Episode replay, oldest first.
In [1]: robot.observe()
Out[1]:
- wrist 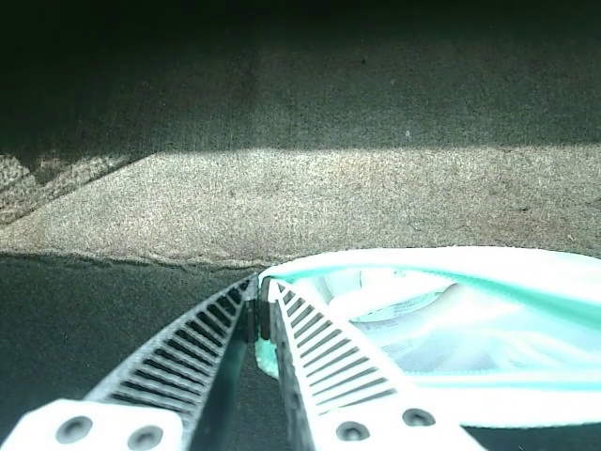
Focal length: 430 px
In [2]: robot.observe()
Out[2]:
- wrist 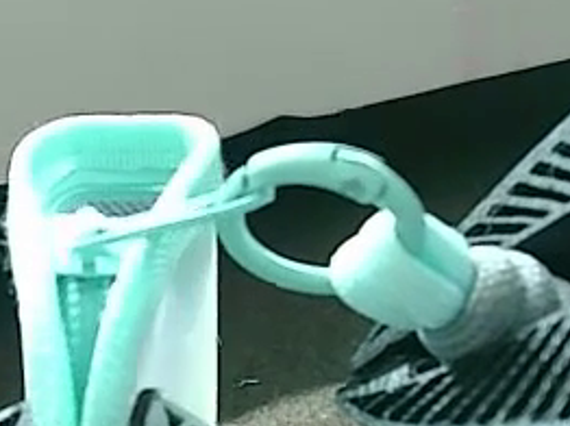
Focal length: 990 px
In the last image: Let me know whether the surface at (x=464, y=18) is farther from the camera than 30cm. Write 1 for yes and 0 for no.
1

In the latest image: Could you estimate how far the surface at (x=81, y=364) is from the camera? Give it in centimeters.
13.4cm.

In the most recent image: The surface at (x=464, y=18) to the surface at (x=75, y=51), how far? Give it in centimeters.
Around 23.2cm, point to point.

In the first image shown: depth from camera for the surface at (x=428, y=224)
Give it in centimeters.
It's about 28.0cm away.

